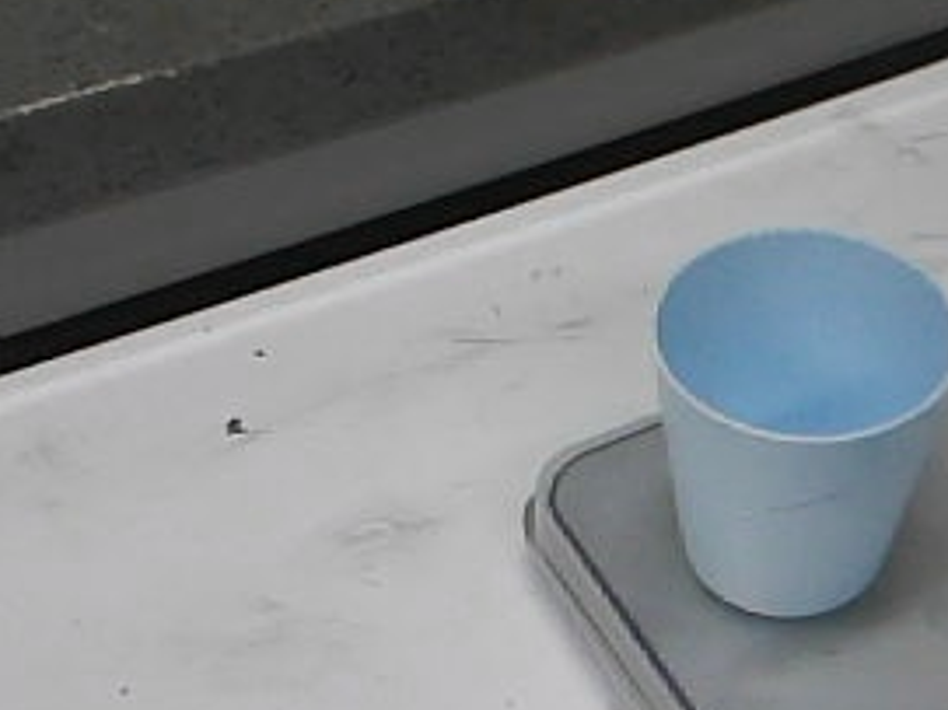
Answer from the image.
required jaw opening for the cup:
63 millimeters
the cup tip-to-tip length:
99 millimeters
